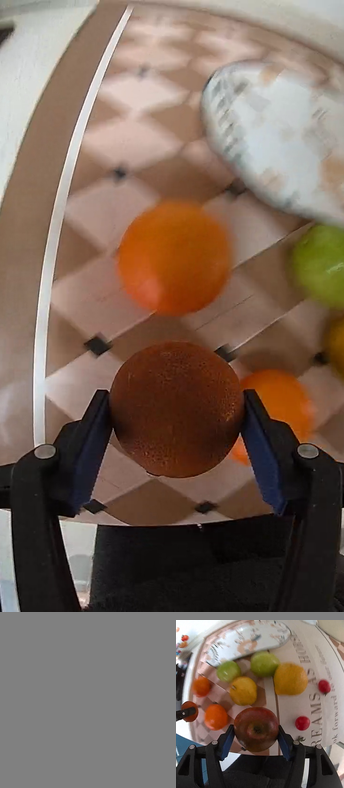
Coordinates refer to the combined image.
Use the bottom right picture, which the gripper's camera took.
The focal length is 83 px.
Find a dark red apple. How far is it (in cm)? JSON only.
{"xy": [256, 719], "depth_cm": 9.1}
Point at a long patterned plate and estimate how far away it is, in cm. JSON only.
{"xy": [249, 641], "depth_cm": 18.7}
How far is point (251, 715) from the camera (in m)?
0.094
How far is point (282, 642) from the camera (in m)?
0.153
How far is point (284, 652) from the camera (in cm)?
16.2
